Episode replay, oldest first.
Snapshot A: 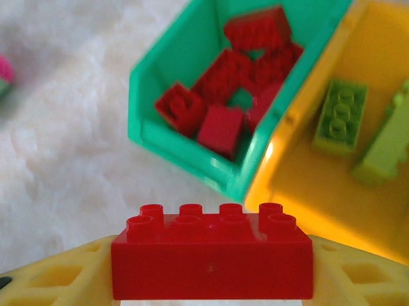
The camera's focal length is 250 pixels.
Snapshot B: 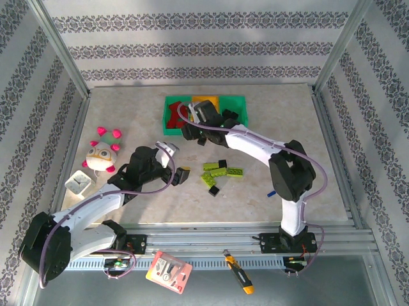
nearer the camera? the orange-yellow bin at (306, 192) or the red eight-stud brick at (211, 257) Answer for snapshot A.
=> red eight-stud brick
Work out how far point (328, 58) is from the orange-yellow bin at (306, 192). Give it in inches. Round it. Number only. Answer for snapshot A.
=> 4
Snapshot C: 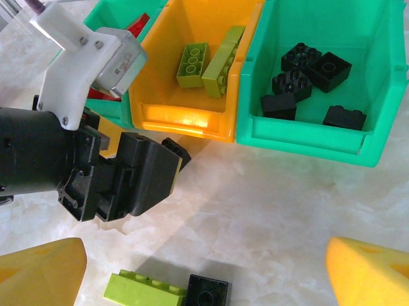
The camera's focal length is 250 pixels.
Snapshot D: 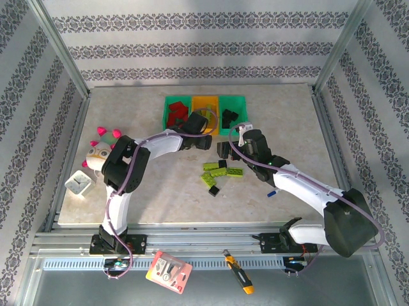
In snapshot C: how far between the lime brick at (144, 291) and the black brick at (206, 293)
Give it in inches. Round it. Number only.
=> 2
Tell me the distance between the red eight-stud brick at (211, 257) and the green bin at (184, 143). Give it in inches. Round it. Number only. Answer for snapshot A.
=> 5
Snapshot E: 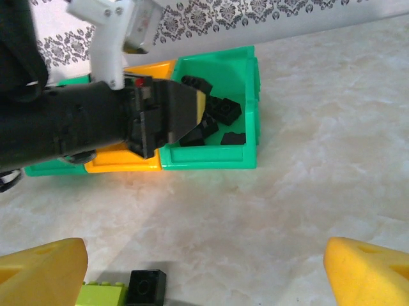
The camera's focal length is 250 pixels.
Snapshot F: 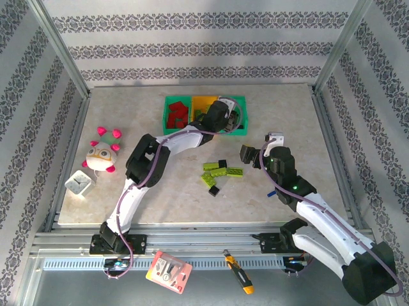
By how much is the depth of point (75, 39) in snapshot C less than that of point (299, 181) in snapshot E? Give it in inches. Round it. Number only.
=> 5
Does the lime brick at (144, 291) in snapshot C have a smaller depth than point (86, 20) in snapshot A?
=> yep
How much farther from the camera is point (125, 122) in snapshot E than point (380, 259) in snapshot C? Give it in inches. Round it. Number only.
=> 6
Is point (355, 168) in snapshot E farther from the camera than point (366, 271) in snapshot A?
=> yep
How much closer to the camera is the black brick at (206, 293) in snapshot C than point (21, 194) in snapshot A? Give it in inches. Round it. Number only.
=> 3
